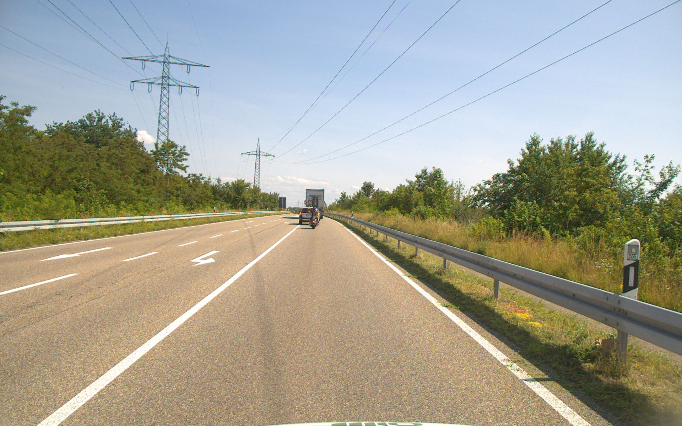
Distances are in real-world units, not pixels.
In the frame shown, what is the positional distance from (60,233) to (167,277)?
1166 centimetres

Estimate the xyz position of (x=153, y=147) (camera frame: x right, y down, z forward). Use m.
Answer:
(-22.65, -7.02, 67.46)

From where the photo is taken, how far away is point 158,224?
1319 inches

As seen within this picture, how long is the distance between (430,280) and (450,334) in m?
5.19

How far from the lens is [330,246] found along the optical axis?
22.9m

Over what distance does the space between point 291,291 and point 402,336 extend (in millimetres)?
4018

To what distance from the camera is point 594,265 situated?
13280 mm

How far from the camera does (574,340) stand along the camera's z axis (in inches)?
253

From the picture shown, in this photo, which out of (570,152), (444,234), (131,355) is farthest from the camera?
(570,152)

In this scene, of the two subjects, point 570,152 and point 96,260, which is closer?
point 96,260

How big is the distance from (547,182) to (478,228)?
16.6m

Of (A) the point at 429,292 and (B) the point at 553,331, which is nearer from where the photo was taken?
(B) the point at 553,331

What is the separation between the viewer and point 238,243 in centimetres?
2323

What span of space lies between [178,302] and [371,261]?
27.1 ft

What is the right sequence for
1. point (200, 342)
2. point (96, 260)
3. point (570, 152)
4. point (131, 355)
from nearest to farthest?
point (131, 355)
point (200, 342)
point (96, 260)
point (570, 152)

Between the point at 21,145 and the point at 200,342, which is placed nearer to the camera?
the point at 200,342

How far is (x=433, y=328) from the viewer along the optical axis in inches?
291

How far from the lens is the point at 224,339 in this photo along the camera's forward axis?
6.60m

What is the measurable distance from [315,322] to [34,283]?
6.38m

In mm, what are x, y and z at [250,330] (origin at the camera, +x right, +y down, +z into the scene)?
(-1181, 1423, 7089)

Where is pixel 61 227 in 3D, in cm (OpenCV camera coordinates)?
(-1102, 64, 2219)

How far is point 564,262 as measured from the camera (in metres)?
14.7

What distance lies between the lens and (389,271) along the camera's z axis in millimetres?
14014
